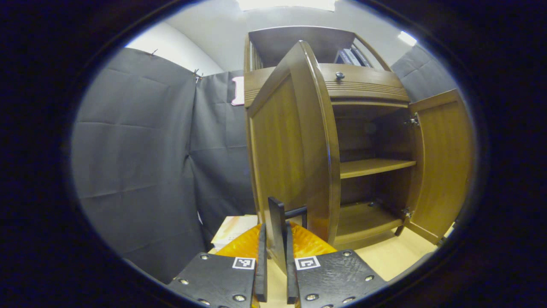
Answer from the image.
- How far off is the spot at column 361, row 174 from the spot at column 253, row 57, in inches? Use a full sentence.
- The segment joining the spot at column 253, row 57 and the spot at column 361, row 174 has a length of 29.4 inches.
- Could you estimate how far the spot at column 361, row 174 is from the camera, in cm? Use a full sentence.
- In camera coordinates, the spot at column 361, row 174 has a depth of 33.3 centimeters.
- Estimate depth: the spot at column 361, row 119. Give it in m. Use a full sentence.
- The spot at column 361, row 119 has a depth from the camera of 0.605 meters.
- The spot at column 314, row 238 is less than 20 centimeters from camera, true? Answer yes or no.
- Yes
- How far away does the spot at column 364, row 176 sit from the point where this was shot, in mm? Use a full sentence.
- From the viewpoint of this photo, the spot at column 364, row 176 is 643 millimeters away.
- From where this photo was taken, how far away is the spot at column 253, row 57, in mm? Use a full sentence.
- In camera coordinates, the spot at column 253, row 57 has a depth of 519 millimeters.
